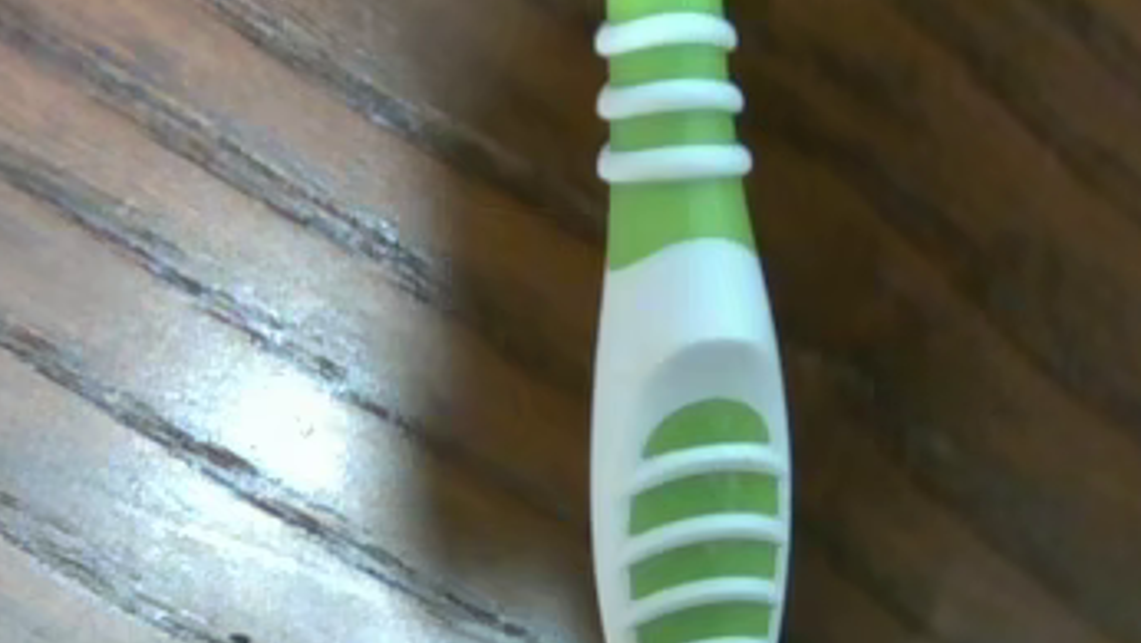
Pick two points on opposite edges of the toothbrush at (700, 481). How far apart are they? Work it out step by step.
Real size ≈ 1.4 cm
Endpoints: (591, 481), (786, 481)
Size in pixels = 786 - 591 = 195 px
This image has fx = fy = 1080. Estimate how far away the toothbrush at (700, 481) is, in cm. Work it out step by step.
Depth = focal length * real size / size in pixels = 1080 * 1.4 / 195 = 7.8 cm
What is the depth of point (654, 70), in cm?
6.8
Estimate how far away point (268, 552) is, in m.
0.084
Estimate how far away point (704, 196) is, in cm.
7.1
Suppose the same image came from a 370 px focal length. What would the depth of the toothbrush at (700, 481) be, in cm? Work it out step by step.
Depth = focal length * real size / size in pixels = 370 * 1.4 / 195 = 2.7 cm
